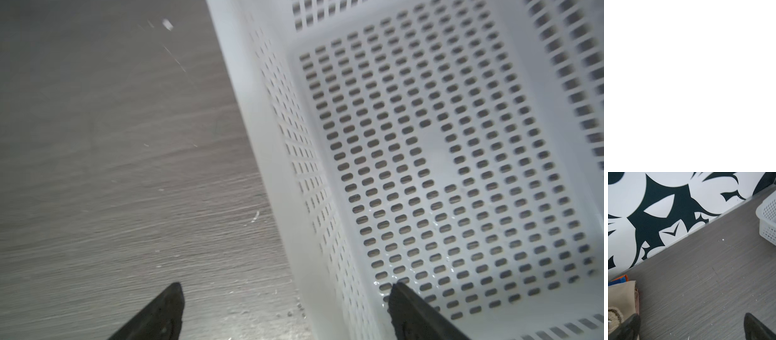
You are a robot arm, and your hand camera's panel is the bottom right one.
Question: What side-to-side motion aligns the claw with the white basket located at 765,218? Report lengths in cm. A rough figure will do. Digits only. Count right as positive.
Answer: +24

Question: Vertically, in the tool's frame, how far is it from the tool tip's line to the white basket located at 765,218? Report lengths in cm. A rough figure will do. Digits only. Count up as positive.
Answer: +5

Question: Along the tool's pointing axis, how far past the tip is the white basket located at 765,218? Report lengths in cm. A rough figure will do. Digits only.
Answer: 29

